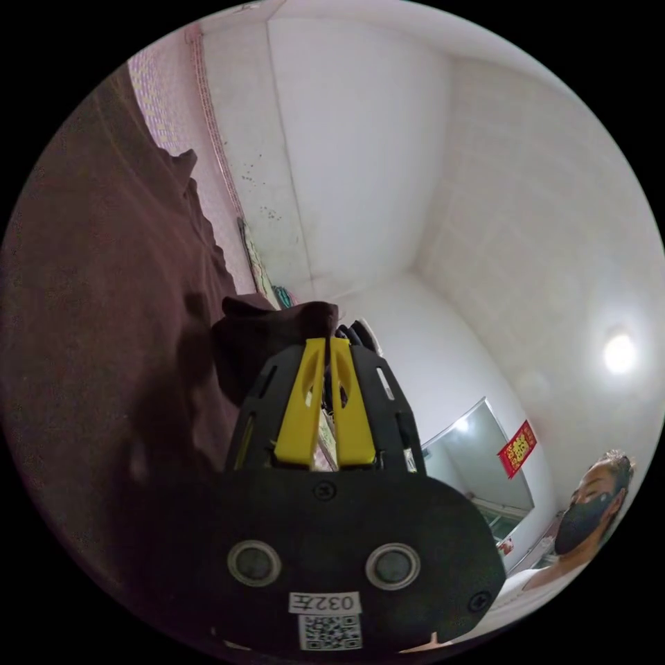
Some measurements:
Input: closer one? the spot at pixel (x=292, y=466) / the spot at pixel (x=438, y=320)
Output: spot at pixel (x=292, y=466)
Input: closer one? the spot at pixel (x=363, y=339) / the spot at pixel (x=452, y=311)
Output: spot at pixel (x=363, y=339)
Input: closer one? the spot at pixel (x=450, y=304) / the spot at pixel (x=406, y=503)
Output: spot at pixel (x=406, y=503)
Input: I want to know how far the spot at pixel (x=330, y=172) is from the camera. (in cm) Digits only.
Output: 117.6
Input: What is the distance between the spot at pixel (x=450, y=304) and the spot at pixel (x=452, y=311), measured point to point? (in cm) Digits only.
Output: 10.6
